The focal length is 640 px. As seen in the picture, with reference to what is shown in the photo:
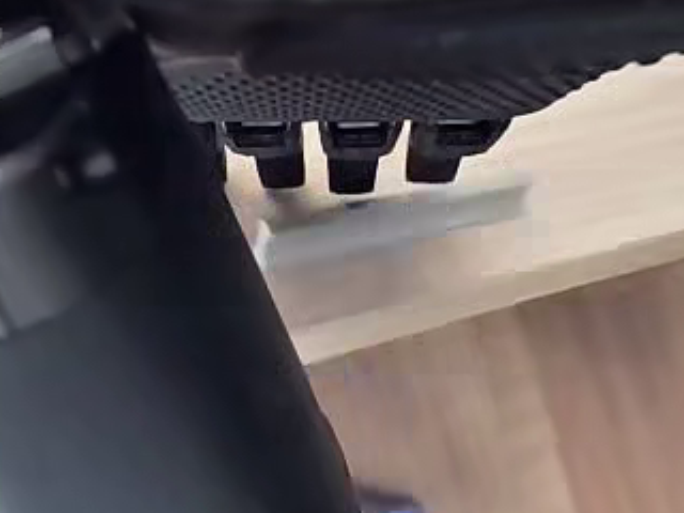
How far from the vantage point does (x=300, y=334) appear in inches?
5.87

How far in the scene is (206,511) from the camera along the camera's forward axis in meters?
0.060

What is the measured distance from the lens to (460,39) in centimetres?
5.9

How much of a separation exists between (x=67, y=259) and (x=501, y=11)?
4.1 cm

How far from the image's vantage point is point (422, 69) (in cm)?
6.6

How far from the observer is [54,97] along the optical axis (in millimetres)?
49

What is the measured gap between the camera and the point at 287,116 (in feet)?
0.258

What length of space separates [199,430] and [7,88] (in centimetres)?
3.3

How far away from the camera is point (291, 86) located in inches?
2.70

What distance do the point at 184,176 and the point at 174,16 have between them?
14mm

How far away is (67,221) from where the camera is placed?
4.9 centimetres

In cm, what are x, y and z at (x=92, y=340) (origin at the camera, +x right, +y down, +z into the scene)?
(-2.1, 0.7, 5.2)

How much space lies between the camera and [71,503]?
5.6 cm

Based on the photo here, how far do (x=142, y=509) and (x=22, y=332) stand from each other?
2.1 centimetres

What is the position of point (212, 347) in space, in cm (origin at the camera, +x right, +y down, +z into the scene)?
(-1.2, 0.8, 5.9)

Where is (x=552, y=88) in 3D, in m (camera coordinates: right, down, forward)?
(0.023, -0.018, 0.073)
